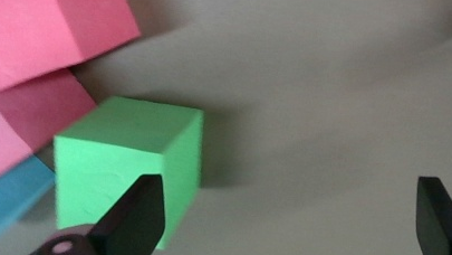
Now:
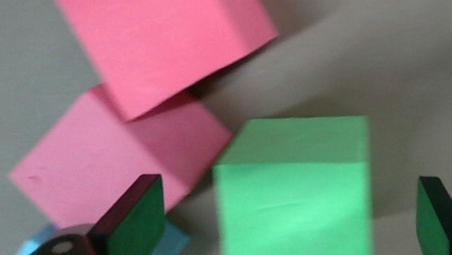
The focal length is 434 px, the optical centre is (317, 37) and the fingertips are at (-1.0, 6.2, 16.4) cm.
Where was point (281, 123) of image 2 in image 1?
[132, 104]
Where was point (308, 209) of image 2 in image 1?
[122, 179]
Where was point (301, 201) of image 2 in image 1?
[118, 173]
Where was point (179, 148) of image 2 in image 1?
[36, 115]
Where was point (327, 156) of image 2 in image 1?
[142, 142]
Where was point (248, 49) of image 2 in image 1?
[87, 55]
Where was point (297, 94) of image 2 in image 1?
[154, 82]
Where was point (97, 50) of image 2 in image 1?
out of view
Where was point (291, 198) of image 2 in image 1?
[109, 169]
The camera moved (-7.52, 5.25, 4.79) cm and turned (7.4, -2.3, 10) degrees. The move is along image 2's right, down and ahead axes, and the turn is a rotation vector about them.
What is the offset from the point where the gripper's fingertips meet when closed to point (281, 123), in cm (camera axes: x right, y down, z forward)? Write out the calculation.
Same point in image 1: (132, 104)
Lens distortion: small
Corrected for the turn = (132, 104) rotated by (-7.4, 2.3, -10) degrees = (166, 192)
Disparity in x = 166 - 281 = -115 px
Pixels from centre = 166 - 317 = -151 px
Depth = (focal length · move right - pixels from centre · move ahead) / disparity = (434 · (-7.52) - (-151) · 4.79) / (-115) = (-3263.68 - (-723.29)) / (-115) = -2540.39 / (-115) = 22.1 cm
Right of the camera = (x - centre x) · depth / focal length = (281 - 317) · 22.1 / 434 = -1.8 cm
Down from the camera = (y - centre y) · depth / focal length = (123 - 37) · 22.1 / 434 = 4.4 cm
From the fingertips = (right, down, depth) - fingertips = (-1.8, 4.4, 22.1) - (-1.0, 6.2, 16.4) = (-0.8, -1.8, 5.7) cm
Between the fingers? no
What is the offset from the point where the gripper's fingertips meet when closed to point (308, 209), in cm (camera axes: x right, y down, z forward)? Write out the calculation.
Same point in image 1: (122, 179)
Lens distortion: small
Corrected for the turn = (122, 179) rotated by (-7.4, 2.3, -10) degrees = (166, 273)
Disparity in x = 166 - 308 = -142 px
Pixels from centre = 166 - 317 = -151 px
Depth = (focal length · move right - pixels from centre · move ahead) / disparity = (434 · (-7.52) - (-151) · 4.79) / (-142) = (-3263.68 - (-723.29)) / (-142) = -2540.39 / (-142) = 17.9 cm
Right of the camera = (x - centre x) · depth / focal length = (308 - 317) · 17.9 / 434 = -0.4 cm
Down from the camera = (y - centre y) · depth / focal length = (209 - 37) · 17.9 / 434 = 7.1 cm
From the fingertips = (right, down, depth) - fingertips = (-0.4, 7.1, 17.9) - (-1.0, 6.2, 16.4) = (0.6, 0.9, 1.5) cm
Between the fingers? maybe
